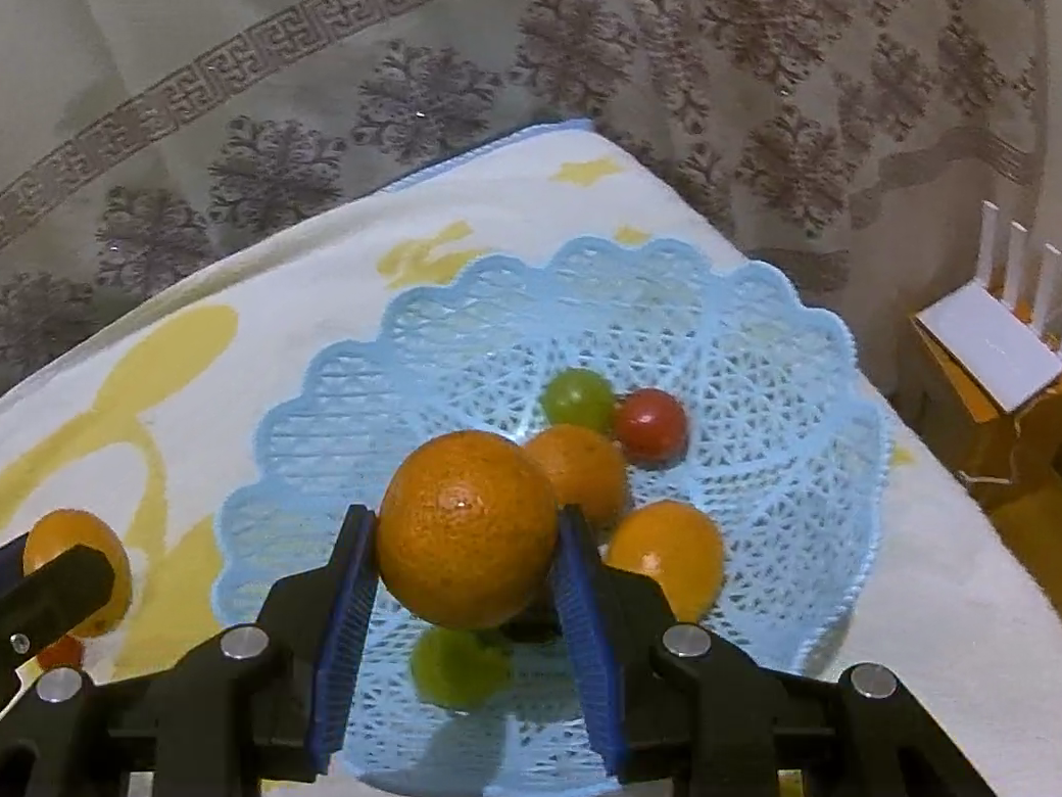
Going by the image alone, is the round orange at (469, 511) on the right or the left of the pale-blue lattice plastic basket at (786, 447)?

left

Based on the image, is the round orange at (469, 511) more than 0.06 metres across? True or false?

false

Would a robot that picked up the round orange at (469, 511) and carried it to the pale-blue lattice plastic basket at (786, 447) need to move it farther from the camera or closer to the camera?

farther

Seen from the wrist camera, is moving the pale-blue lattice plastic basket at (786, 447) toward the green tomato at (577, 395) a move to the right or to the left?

left

